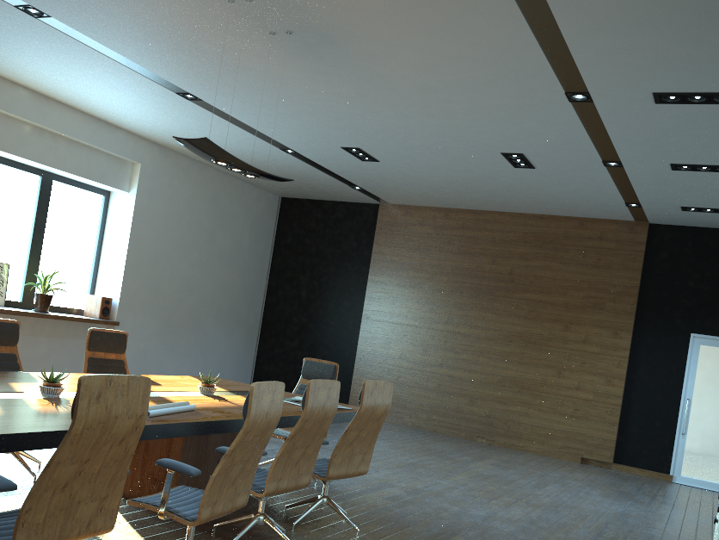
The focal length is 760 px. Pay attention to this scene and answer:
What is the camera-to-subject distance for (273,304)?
14.2m

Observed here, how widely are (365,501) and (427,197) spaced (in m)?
6.62

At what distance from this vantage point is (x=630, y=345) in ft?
37.2

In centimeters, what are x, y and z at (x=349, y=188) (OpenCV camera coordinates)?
(-16, -132, 1245)

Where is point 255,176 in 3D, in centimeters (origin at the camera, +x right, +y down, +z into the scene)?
(-81, -73, 602)

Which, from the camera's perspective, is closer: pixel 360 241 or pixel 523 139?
pixel 523 139

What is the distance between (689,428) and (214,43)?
843cm

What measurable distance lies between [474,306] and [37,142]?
6862 mm

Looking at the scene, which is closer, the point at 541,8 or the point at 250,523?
the point at 250,523

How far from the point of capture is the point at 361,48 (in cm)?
631

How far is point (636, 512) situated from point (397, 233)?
6.49 metres

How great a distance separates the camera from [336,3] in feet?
18.1

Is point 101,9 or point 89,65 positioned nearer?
point 101,9

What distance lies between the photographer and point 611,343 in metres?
11.4

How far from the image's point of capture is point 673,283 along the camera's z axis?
11.2 meters

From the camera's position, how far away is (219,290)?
13019 millimetres

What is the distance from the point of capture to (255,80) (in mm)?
7579

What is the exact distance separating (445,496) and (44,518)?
4.93 m

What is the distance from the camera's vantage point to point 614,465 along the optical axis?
11.2 m

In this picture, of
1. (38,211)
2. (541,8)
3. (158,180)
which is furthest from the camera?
(158,180)

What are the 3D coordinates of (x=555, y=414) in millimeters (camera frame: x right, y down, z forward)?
(2997, 2213, 11579)

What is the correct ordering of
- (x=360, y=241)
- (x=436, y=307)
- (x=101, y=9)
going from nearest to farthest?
(x=101, y=9)
(x=436, y=307)
(x=360, y=241)

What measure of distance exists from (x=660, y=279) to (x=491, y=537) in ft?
21.9
